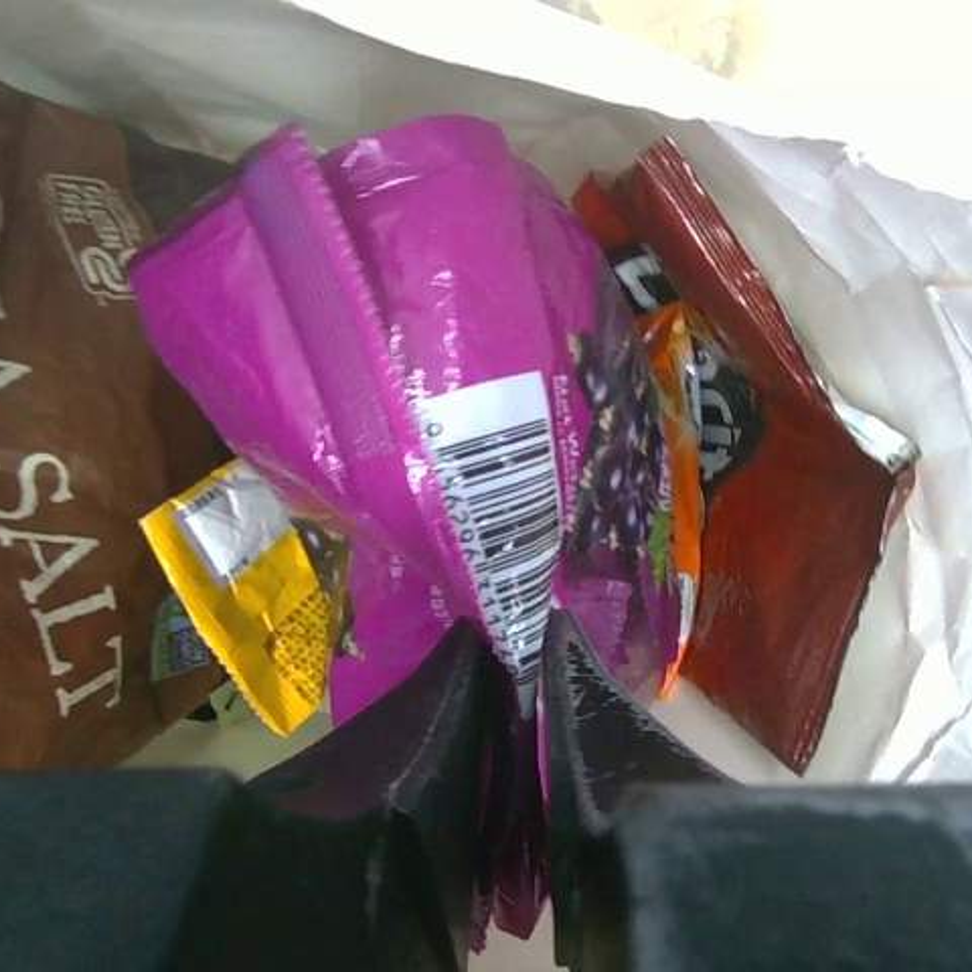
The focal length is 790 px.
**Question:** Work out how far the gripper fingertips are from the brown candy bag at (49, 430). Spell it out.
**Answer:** Thirteen centimetres

